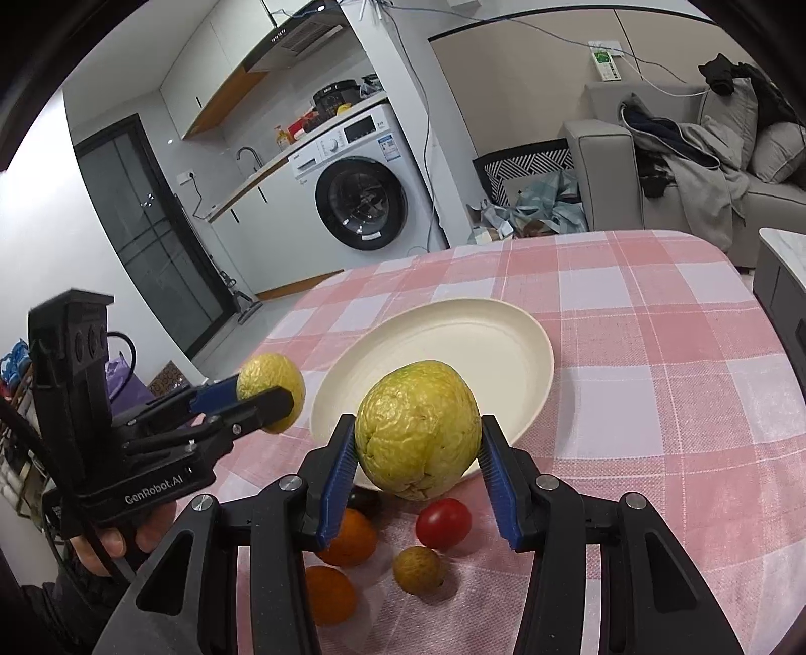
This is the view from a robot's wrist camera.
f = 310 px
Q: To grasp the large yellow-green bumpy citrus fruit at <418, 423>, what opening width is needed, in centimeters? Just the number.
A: 4.4
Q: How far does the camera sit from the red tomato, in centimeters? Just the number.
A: 14.1
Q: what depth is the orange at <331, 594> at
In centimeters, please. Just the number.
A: 12.3
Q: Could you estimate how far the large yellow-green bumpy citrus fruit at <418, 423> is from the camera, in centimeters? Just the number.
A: 9.1
